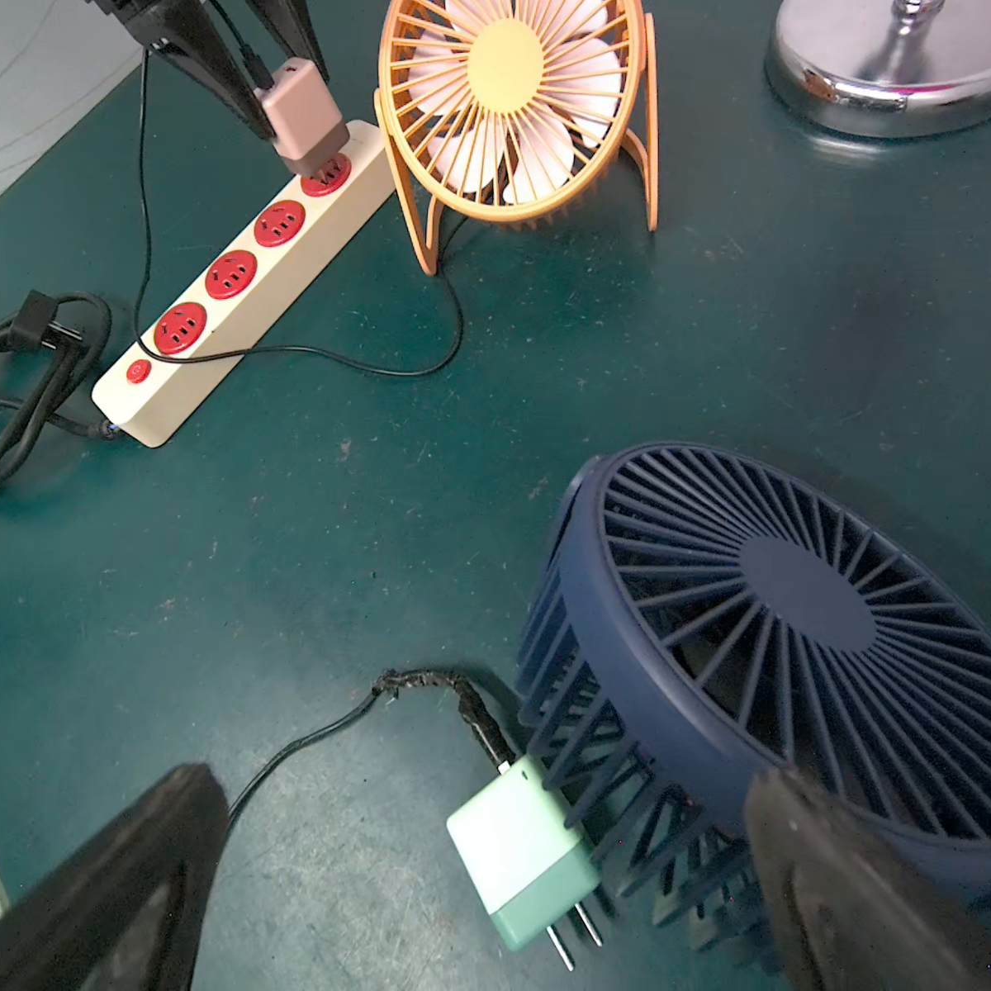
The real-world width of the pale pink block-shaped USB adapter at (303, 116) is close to 0.039m.
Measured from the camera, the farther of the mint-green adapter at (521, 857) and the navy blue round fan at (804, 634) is the mint-green adapter.
